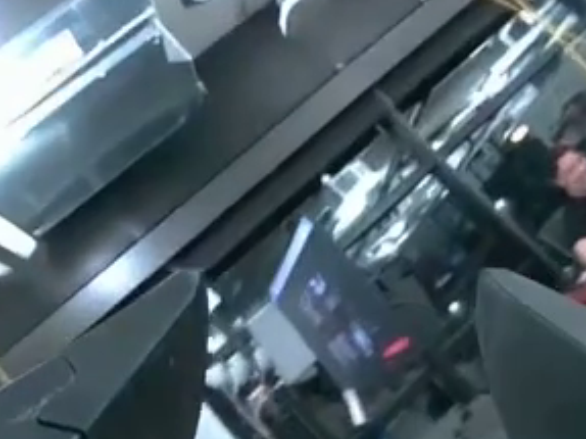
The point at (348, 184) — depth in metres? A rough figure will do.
4.1 m
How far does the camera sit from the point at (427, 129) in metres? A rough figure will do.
4.1 m
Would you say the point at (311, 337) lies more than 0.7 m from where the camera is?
yes
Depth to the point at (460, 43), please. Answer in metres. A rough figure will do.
4.1 m
